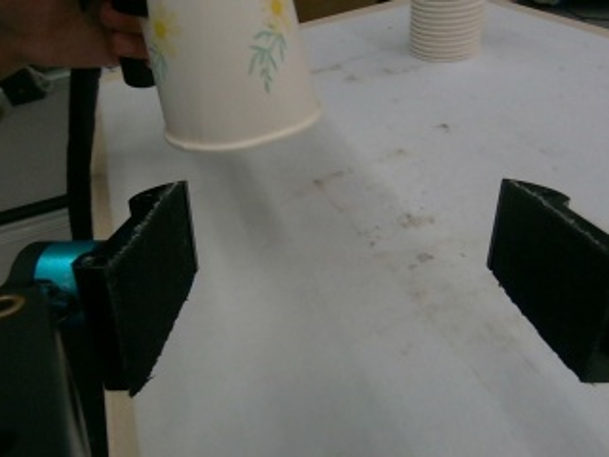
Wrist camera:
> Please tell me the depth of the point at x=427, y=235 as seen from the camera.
24.1 centimetres
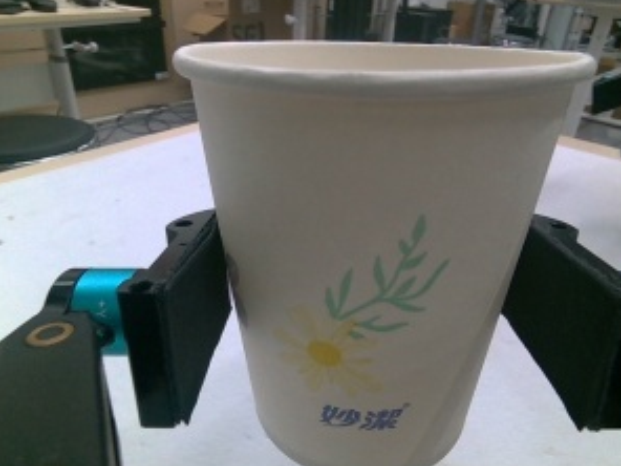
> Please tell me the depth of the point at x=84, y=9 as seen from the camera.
143.6 centimetres
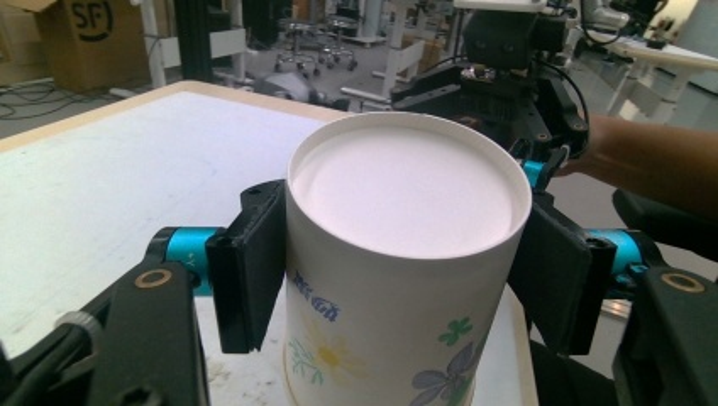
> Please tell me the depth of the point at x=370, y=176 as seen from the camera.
9.4 centimetres
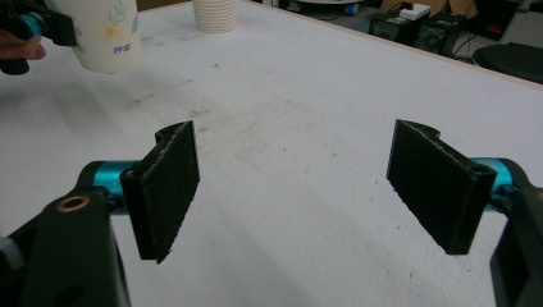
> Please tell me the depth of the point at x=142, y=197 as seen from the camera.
7.0 centimetres
